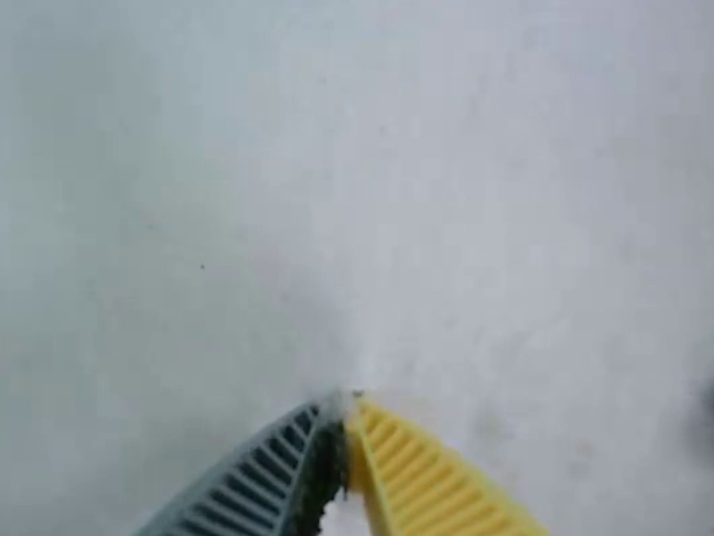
depth from camera for the spot at 507,57
(Unit: mm)
185
depth from camera for the spot at 348,70
(Unit: mm)
184
depth from camera for the spot at 579,30
(Unit: mm)
189
depth from camera for the spot at 495,245
(Unit: mm)
170
depth from camera for the spot at 62,121
(Unit: mm)
181
depth from camera for the spot at 454,217
(Unit: mm)
172
